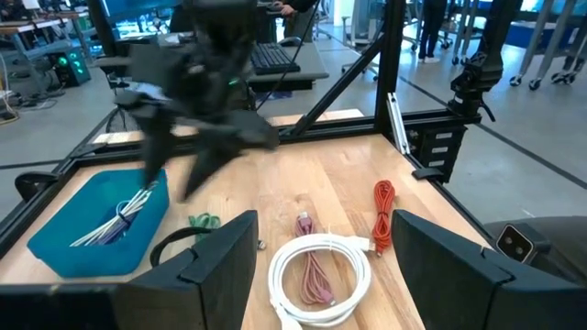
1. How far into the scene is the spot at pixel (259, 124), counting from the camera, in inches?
10.5
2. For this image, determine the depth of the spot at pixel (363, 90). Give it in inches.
133.5
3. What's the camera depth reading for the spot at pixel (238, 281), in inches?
3.2
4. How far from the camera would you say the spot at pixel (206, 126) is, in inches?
11.0
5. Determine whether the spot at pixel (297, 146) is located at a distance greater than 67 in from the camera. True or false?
false
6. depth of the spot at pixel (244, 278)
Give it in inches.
3.5
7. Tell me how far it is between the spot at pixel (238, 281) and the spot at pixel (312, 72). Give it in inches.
38.8
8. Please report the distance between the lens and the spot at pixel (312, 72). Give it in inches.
39.4
